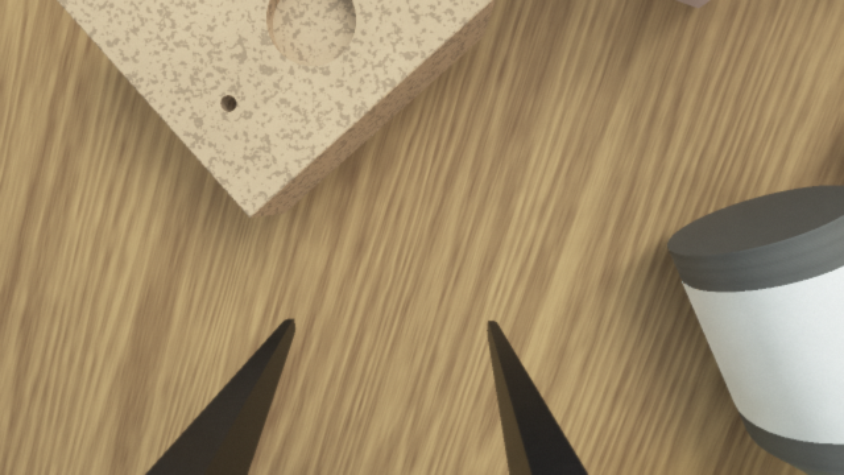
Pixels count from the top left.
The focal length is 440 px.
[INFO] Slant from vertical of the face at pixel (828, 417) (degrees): 55 degrees
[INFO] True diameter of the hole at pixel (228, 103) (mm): 6 millimetres
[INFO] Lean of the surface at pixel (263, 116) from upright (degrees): 90 degrees
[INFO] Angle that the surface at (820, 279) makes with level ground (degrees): 11 degrees
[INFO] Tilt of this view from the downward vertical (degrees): 6 degrees
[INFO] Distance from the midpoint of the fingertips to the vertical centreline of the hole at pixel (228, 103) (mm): 98 millimetres
